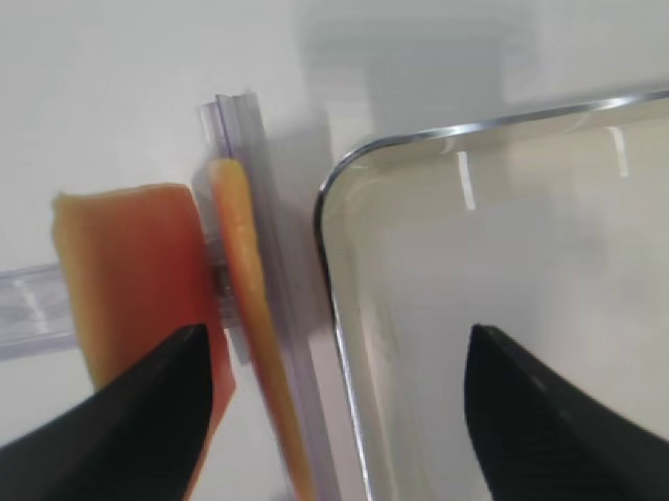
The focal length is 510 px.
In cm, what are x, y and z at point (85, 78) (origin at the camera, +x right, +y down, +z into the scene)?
(-9.1, -5.4, 18.8)

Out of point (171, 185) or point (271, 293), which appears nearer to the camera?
point (171, 185)

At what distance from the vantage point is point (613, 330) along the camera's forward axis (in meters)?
0.210

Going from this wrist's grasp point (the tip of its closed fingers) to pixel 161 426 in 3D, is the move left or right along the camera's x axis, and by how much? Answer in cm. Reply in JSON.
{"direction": "left", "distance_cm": 3.2}

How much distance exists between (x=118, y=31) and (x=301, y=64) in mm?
66

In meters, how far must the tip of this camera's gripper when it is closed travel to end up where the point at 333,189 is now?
0.083

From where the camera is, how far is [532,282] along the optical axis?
206 millimetres

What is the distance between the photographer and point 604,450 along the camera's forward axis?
2.72 inches

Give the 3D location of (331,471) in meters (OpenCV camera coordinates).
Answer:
(-0.002, 0.104, 0.221)

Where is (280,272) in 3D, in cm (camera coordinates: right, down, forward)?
(-2.2, 1.8, 20.2)

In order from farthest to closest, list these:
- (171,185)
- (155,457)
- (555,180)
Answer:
1. (555,180)
2. (171,185)
3. (155,457)

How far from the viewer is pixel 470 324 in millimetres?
210

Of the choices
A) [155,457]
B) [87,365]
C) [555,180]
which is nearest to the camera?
[155,457]

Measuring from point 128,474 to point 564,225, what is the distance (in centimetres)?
17.7

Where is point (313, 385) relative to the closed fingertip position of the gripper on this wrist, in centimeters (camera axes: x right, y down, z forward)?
(-1.0, 3.8, 9.2)

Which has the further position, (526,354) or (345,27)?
(345,27)

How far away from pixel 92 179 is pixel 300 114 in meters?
0.083

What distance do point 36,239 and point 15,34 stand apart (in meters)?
0.075

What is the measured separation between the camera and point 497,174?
19.8 centimetres

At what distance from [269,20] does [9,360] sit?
0.171 metres

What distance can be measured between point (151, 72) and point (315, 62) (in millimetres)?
60

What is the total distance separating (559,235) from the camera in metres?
0.202

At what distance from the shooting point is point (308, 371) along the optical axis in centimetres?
21.1

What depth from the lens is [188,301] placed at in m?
0.159

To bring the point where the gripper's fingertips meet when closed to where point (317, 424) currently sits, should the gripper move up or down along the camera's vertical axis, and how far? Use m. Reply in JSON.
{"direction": "down", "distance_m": 0.055}

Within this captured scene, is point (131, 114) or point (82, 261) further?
point (131, 114)

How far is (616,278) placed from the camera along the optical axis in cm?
20.5
